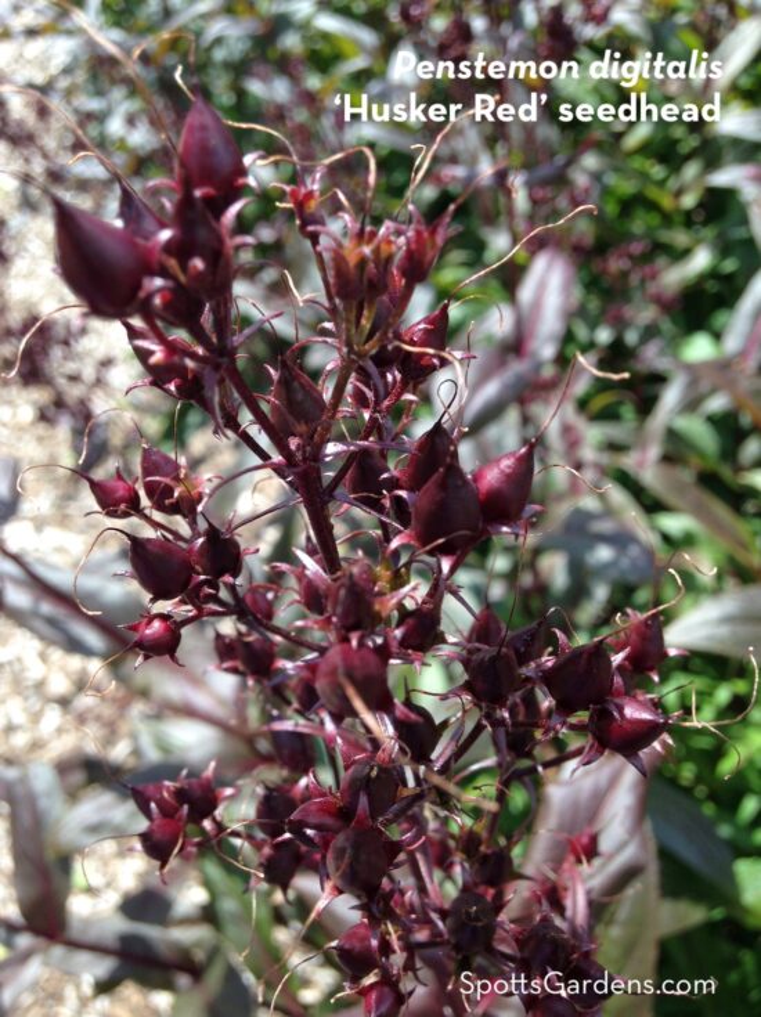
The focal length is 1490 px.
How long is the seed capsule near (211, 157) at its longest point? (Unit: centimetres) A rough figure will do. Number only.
1

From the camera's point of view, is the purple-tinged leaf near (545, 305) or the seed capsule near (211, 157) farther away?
purple-tinged leaf

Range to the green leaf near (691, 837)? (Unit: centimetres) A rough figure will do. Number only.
27

